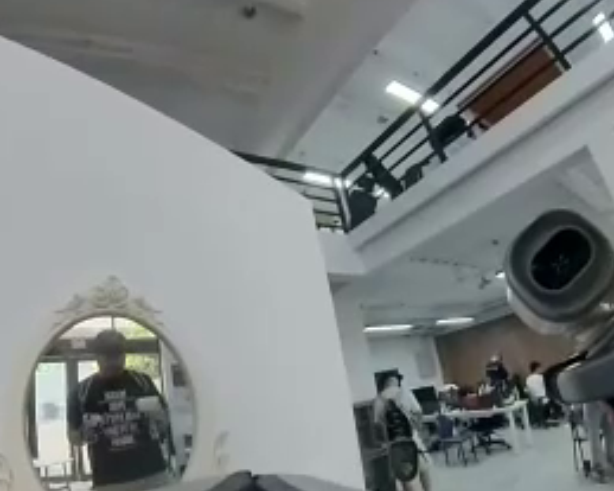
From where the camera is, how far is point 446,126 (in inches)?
136.79

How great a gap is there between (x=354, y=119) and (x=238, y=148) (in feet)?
7.08

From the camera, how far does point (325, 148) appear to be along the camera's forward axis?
21.854 ft

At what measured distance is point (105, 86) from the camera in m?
1.26

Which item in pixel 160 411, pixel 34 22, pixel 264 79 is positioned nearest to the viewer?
pixel 160 411

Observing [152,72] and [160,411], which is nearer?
[160,411]

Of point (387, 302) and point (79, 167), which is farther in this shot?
point (387, 302)

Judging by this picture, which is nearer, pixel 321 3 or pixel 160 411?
pixel 160 411

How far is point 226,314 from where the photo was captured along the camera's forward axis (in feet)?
3.56

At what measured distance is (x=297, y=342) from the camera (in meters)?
1.20

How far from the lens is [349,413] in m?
1.20

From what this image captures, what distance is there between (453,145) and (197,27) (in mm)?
3808

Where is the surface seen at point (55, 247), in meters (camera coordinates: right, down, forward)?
(-0.701, -0.013, 0.859)

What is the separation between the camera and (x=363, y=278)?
4.35 m

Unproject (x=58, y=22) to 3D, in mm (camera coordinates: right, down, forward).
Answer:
(-3241, -3248, 3912)

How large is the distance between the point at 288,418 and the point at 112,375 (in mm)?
557

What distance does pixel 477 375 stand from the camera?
20.364ft

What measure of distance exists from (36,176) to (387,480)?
4577mm

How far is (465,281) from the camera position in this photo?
527.5 centimetres

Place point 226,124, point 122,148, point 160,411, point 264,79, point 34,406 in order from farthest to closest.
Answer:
point 226,124 > point 264,79 > point 122,148 > point 160,411 > point 34,406

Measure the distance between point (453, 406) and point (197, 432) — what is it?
5.94 meters

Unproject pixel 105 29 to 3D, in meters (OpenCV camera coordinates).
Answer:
(-2.681, -3.171, 4.279)

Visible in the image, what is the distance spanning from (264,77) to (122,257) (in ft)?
18.10
